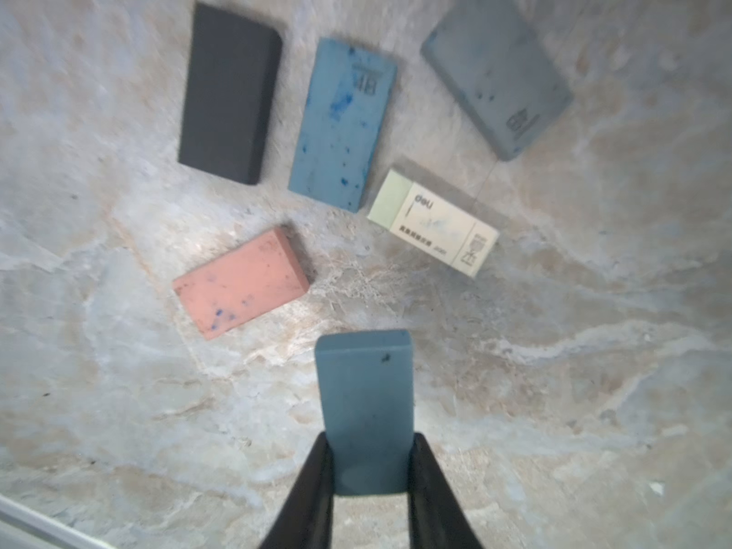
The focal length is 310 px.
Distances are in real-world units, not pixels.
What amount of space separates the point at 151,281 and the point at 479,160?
13.2 centimetres

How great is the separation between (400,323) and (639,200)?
9.7cm

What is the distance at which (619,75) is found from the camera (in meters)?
0.099

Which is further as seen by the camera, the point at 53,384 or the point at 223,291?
the point at 53,384

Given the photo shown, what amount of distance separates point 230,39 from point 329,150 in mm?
41

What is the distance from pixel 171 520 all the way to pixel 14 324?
11.0 centimetres

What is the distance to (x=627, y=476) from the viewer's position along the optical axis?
0.139m

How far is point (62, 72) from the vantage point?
0.107 metres

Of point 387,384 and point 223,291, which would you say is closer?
point 387,384

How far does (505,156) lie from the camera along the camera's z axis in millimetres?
100

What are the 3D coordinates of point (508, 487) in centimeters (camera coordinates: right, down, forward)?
(6.7, 9.4, 14.3)

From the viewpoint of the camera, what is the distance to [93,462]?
5.89 inches

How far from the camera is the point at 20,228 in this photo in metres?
0.121

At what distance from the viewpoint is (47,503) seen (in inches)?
6.21

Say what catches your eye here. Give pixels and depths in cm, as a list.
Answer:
- grey-blue eraser (496, 78): 9.3 cm
- black eraser (230, 93): 9.7 cm
- teal eraser (363, 395): 7.9 cm
- white sleeved eraser (432, 223): 10.2 cm
- speckled blue eraser (341, 124): 9.8 cm
- pink eraser (239, 282): 11.3 cm

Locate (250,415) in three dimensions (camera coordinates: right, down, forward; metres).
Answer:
(-0.051, 0.058, 0.138)

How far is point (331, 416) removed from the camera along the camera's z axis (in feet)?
0.265
